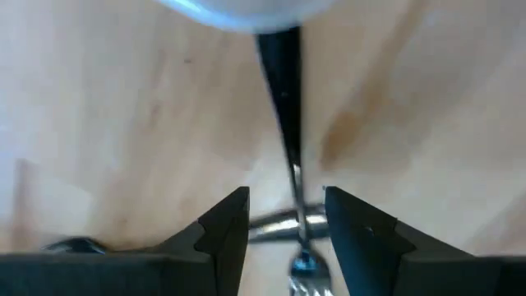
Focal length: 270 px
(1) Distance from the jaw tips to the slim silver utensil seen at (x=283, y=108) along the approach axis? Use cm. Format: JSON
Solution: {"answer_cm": 1.2}
